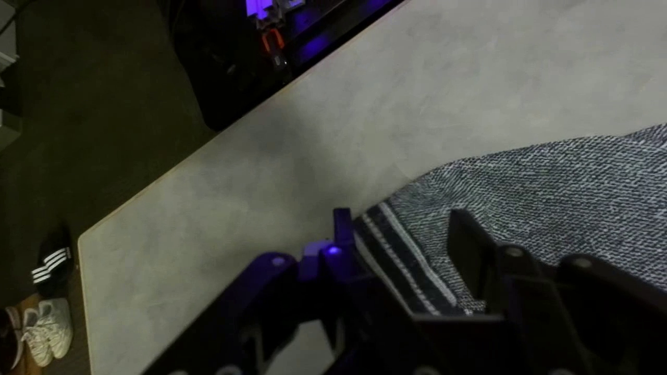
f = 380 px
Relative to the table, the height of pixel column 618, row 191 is 1.6 cm.
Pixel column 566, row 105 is 0.0 cm above the table.
